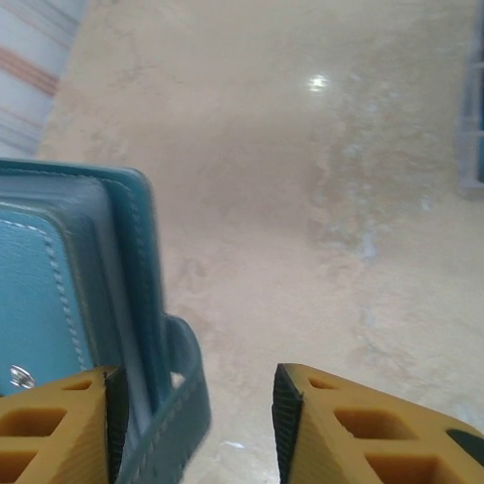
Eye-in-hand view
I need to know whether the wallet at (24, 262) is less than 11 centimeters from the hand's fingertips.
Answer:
Yes.
